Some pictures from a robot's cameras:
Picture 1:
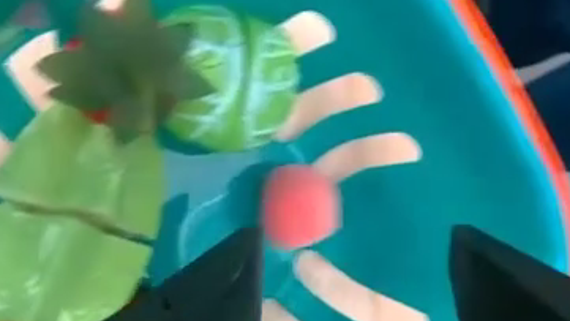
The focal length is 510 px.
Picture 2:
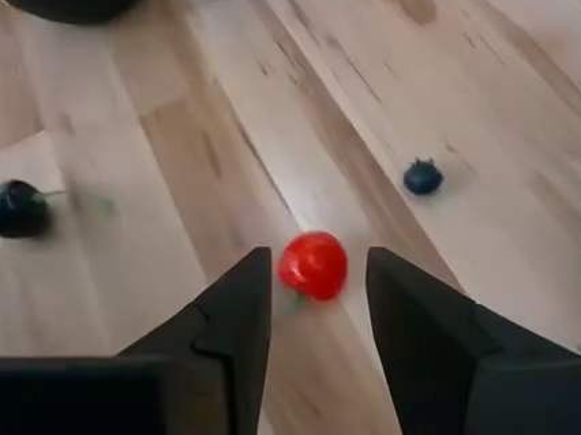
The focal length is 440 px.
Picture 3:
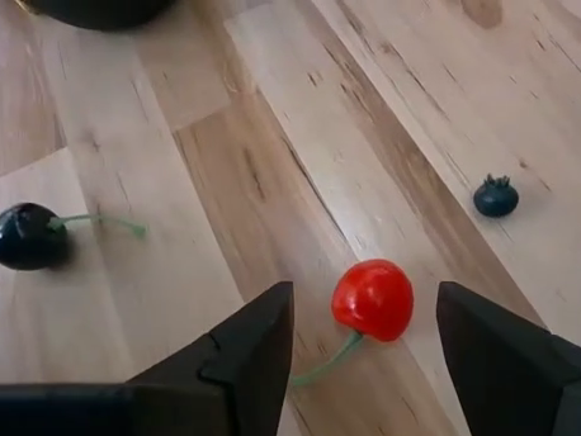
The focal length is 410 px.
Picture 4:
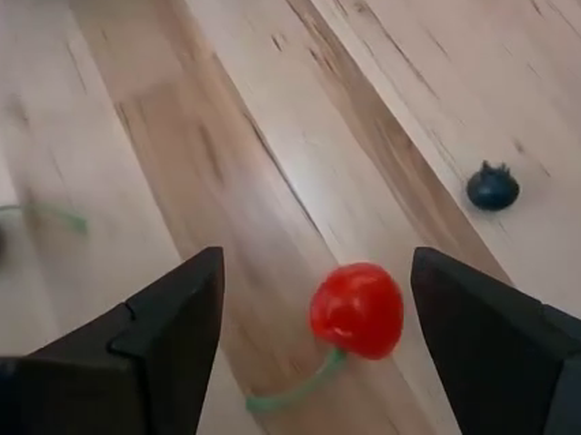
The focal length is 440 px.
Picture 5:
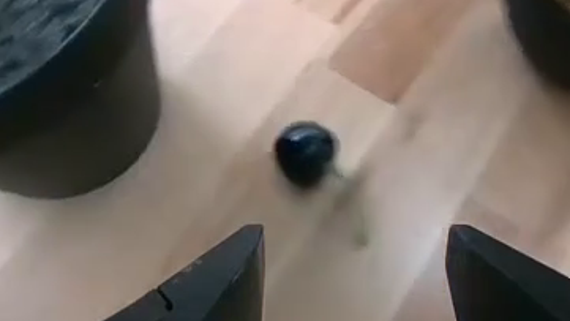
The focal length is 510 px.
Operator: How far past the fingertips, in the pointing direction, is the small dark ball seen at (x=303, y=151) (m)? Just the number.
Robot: 0.090
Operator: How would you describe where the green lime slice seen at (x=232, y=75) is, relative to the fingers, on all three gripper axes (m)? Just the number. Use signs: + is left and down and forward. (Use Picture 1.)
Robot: +0.036, -0.027, +0.057
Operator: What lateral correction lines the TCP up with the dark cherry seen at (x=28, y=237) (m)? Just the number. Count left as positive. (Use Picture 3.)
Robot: +0.123
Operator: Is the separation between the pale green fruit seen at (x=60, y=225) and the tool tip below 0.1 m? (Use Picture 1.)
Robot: yes
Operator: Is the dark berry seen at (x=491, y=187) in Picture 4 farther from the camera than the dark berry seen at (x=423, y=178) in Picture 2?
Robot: no
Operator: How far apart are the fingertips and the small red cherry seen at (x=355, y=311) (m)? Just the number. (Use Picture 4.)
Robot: 0.017
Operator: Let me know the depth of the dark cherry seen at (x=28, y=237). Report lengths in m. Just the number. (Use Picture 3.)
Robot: 0.149
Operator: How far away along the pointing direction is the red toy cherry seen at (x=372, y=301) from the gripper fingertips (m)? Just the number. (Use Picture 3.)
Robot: 0.016
